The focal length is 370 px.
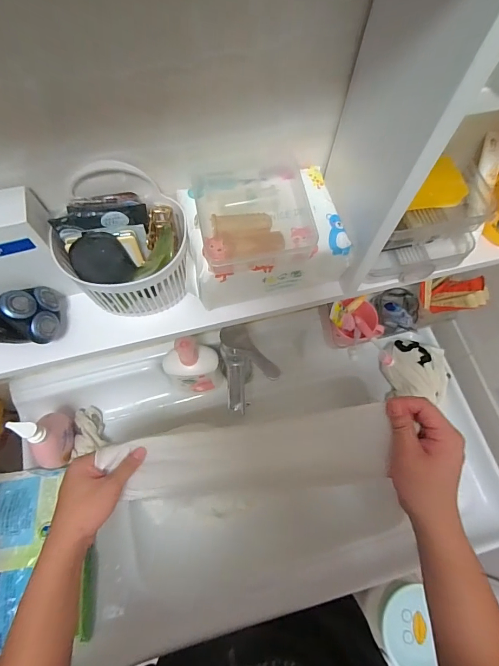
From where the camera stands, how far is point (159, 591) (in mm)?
643

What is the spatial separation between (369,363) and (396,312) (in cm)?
12.3

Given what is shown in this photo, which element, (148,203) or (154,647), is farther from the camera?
(154,647)

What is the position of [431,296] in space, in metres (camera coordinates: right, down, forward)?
(0.331, -0.065, 0.668)

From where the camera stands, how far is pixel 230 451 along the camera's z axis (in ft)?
1.598

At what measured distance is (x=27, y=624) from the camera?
363 millimetres

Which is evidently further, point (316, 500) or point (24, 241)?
point (316, 500)

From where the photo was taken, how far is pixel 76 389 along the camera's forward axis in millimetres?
691

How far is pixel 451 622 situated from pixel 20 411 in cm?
68.9

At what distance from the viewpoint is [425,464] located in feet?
1.210

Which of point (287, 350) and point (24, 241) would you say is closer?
point (24, 241)

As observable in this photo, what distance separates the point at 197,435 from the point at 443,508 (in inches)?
11.27

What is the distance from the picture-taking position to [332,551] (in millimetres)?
698

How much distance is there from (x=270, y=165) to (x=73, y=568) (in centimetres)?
46.5

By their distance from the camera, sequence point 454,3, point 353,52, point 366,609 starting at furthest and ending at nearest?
point 366,609 → point 353,52 → point 454,3

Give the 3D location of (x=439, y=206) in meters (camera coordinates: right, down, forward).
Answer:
(0.191, -0.127, 0.369)

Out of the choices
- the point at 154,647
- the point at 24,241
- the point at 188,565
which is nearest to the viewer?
the point at 24,241

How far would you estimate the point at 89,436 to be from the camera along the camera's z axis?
66.1 cm

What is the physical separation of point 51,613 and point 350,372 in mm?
588

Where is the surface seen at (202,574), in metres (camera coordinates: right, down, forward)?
(-0.088, 0.448, 0.680)

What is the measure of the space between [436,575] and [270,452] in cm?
21.3

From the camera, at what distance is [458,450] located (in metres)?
0.363

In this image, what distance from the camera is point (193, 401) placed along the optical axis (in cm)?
72.0
